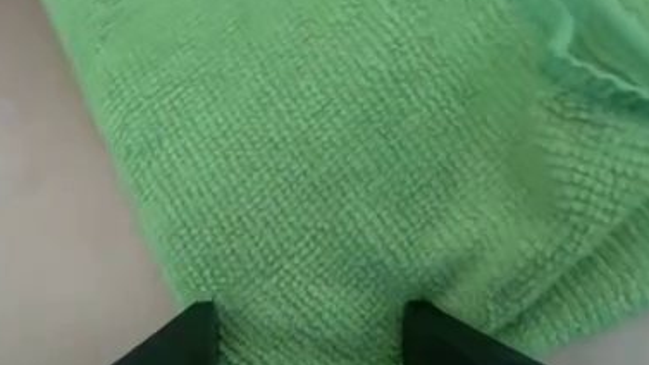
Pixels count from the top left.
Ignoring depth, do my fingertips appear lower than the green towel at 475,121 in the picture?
yes
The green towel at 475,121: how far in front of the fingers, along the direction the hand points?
1.6 centimetres
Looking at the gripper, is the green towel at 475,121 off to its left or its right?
right
